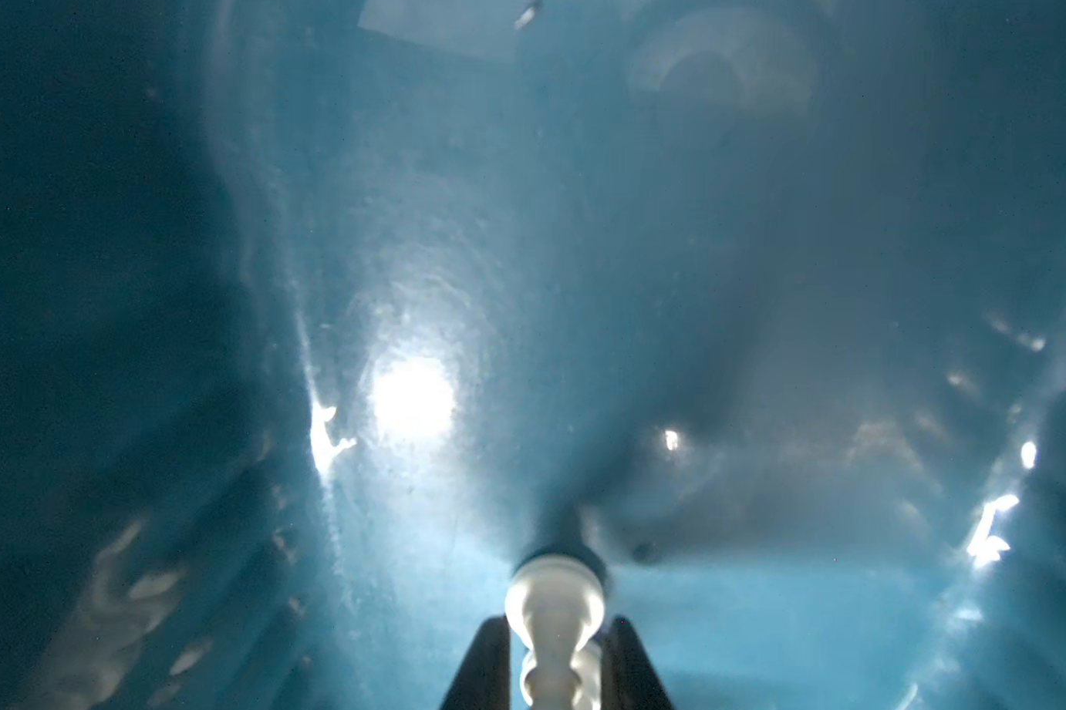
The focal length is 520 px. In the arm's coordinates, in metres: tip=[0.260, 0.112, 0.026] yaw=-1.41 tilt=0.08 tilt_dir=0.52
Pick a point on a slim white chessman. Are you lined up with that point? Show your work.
Slim white chessman: pixel (554, 605)
Where the gripper would land: (553, 648)
Offset right in the picture ≈ 0.000 m
Offset up in the picture ≈ 0.002 m
Picture right, in the arm's axes = (cos(yaw), sin(yaw)) = (cos(-1.41), sin(-1.41)) = (0.160, -0.987)
Picture up, in the arm's axes = (-sin(yaw), cos(yaw)) = (0.987, 0.160)
Move = offset right · picture right + offset up · picture up = 0.000 · (0.160, -0.987) + 0.002 · (0.987, 0.160) = (0.002, 0.000) m
Goal = tip + move = (0.260, 0.112) + (0.002, 0.000) = (0.262, 0.112) m
Length of the move = √(0.002² + 0.000²) = 0.002 m
Lined up (within 0.02 m)? 0.002 < 0.02, so yes
